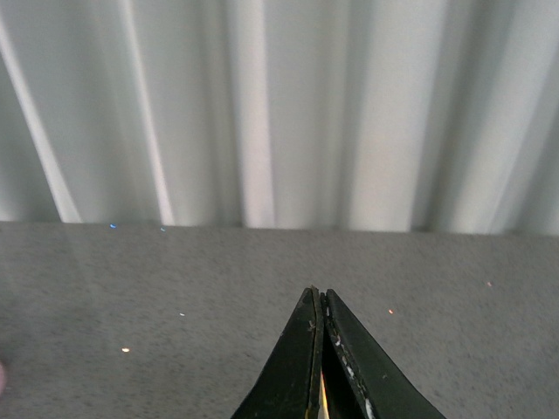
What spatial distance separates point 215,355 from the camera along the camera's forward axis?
0.995ft

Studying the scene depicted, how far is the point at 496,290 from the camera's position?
1.285ft

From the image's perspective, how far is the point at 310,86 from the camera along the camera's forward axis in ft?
1.401

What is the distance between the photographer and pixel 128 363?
0.293 meters

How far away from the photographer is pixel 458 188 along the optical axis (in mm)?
499

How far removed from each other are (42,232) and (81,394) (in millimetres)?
370

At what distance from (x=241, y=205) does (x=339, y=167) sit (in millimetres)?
195

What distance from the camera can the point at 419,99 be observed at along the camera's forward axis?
0.423 meters

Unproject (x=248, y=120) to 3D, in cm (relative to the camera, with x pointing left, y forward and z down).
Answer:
(5.1, 44.7, -14.2)

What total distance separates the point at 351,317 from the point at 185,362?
0.293 metres

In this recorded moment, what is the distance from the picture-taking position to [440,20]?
0.379 meters

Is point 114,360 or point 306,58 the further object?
point 306,58

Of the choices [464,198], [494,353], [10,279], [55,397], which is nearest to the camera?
[55,397]

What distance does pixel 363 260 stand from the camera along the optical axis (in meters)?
0.445

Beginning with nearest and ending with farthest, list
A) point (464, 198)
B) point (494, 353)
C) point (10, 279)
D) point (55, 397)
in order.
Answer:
point (55, 397) → point (494, 353) → point (10, 279) → point (464, 198)

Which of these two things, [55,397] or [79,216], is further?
[79,216]

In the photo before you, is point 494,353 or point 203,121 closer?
point 494,353

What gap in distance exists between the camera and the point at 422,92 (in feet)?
1.375

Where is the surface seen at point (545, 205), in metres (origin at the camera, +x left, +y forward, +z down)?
(-0.493, 0.509, -0.006)

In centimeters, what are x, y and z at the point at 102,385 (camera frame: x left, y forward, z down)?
(19.3, 27.3, 19.1)

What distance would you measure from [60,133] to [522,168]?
789 mm

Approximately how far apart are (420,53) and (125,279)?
0.544 m

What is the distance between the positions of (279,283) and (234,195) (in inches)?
8.06
